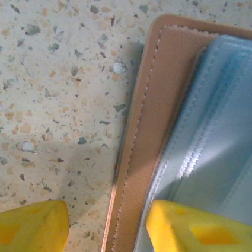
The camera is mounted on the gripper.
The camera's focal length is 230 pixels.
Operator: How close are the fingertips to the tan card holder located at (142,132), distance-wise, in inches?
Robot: Approx. 1.5 inches
